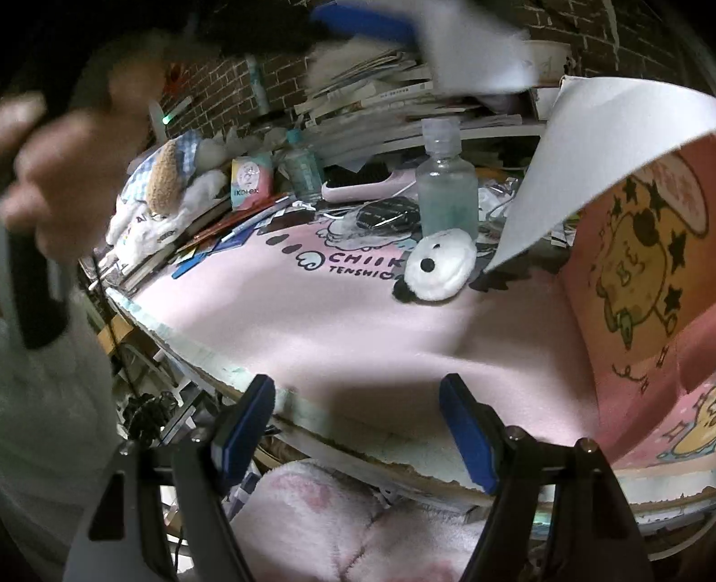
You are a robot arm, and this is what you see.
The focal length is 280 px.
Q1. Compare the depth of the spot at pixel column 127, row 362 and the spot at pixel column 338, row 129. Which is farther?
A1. spot at pixel column 127, row 362

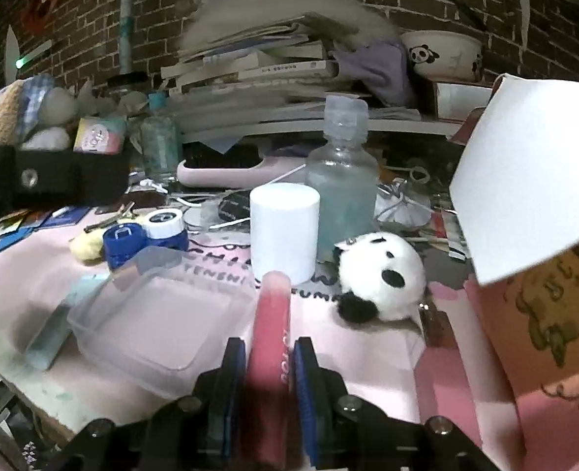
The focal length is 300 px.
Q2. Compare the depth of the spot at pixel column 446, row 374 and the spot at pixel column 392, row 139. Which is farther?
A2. spot at pixel column 392, row 139

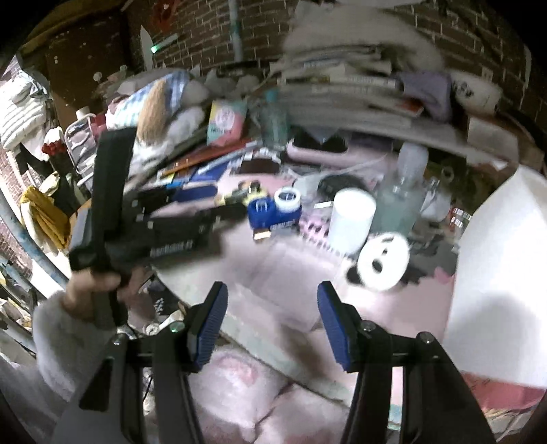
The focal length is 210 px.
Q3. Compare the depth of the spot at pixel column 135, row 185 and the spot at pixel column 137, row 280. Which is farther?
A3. spot at pixel column 135, row 185

